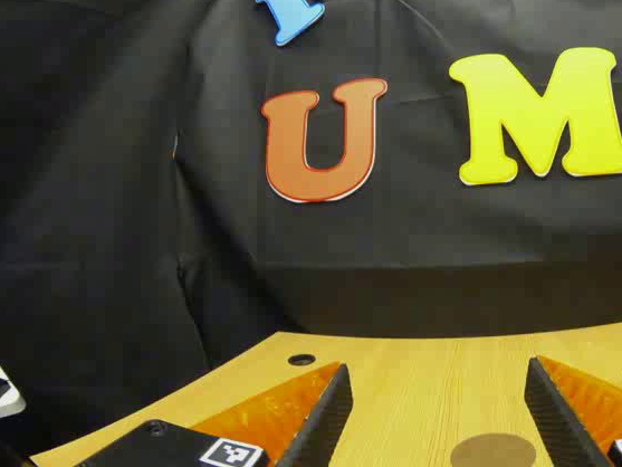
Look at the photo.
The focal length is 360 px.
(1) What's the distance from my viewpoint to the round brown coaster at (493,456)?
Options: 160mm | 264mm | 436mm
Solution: 264mm
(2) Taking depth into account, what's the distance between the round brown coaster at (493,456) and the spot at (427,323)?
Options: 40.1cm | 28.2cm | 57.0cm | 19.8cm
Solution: 40.1cm
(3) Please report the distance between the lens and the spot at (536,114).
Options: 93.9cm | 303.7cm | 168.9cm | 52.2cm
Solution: 52.2cm
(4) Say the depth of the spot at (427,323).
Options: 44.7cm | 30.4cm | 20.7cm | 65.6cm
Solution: 65.6cm
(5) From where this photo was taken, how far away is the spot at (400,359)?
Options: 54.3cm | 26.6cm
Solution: 54.3cm
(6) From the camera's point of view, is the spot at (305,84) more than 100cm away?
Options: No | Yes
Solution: No
